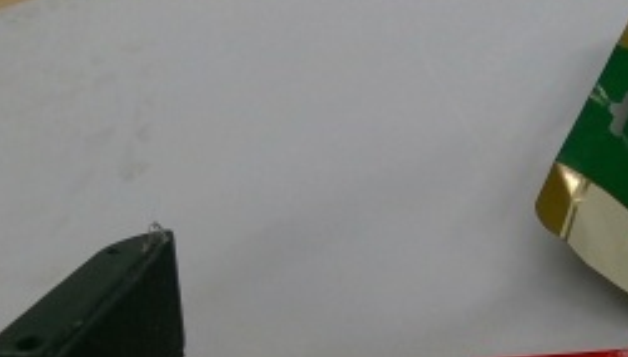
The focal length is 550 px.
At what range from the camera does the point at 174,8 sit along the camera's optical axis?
32.4 centimetres

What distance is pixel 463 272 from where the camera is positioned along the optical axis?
0.180 metres

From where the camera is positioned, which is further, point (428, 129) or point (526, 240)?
point (428, 129)

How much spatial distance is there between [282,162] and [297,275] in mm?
56

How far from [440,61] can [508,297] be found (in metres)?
0.125

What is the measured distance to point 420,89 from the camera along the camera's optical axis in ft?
0.805

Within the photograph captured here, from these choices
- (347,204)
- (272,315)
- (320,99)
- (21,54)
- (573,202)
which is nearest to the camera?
(573,202)

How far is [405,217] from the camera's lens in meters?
0.200

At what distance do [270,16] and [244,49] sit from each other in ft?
0.095

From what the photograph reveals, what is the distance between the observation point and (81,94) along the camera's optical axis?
283mm

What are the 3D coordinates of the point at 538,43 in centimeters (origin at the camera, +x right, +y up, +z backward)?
(10.5, 6.3, -25.3)

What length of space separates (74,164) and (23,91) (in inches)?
2.78

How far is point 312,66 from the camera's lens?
269 millimetres

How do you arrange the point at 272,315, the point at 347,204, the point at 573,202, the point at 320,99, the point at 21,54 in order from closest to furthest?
the point at 573,202 < the point at 272,315 < the point at 347,204 < the point at 320,99 < the point at 21,54

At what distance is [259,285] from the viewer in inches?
7.51

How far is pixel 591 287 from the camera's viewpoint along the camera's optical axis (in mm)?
168

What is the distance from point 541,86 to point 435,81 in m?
0.046

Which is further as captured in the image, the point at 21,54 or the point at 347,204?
the point at 21,54

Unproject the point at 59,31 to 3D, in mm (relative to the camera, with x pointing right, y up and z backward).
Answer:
(-143, 82, -326)

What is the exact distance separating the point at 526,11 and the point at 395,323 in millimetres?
181

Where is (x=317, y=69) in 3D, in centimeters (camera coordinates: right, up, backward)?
(0.2, 5.2, -26.6)

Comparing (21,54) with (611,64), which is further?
(21,54)

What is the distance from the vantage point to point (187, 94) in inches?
10.60
